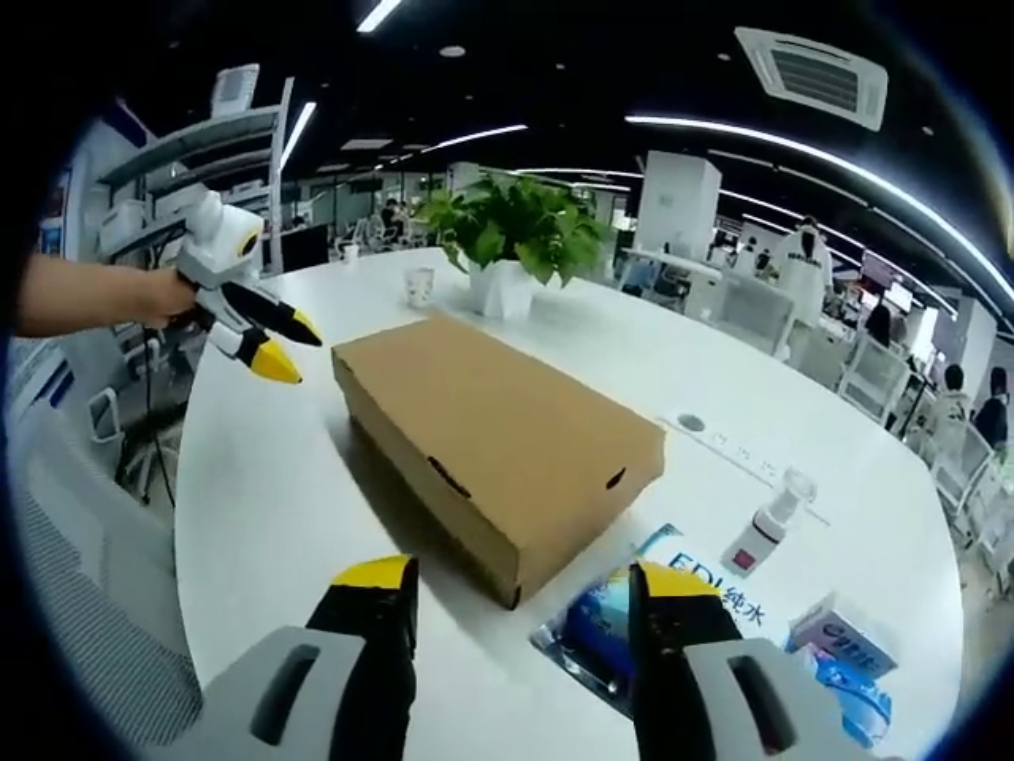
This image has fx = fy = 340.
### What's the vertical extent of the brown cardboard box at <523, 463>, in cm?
9.7 cm.

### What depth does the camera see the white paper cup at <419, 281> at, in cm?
69.0 cm.

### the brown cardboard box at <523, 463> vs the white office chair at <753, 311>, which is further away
The white office chair.

